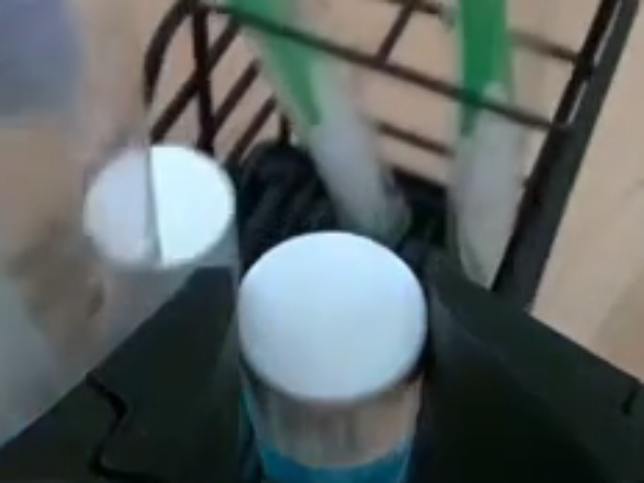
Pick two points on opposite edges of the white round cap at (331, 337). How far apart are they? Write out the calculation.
Real size ~ 2.0 cm
Edge pixels: (331, 234), (331, 403)
Size in the image = 403 - 234 = 169 px
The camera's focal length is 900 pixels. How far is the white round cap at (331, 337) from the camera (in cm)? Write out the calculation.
Distance = focal length * real size / size in the image = 900 * 2.0 / 169 = 10.7 cm
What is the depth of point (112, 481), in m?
0.060
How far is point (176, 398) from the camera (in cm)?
7.2
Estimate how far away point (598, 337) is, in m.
0.229
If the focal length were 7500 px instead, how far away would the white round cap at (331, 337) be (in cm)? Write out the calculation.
Distance = focal length * real size / size in the image = 7500 * 2.0 / 169 = 88.8 cm
